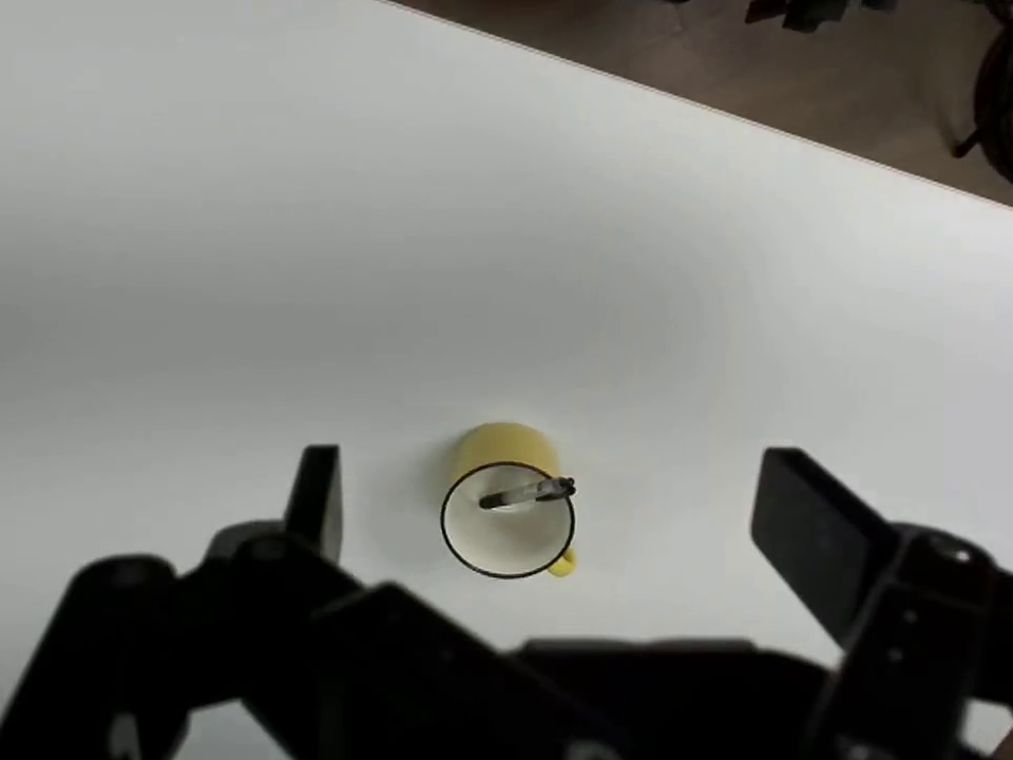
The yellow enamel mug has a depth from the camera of 59 cm.
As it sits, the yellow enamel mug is 9 cm tall.
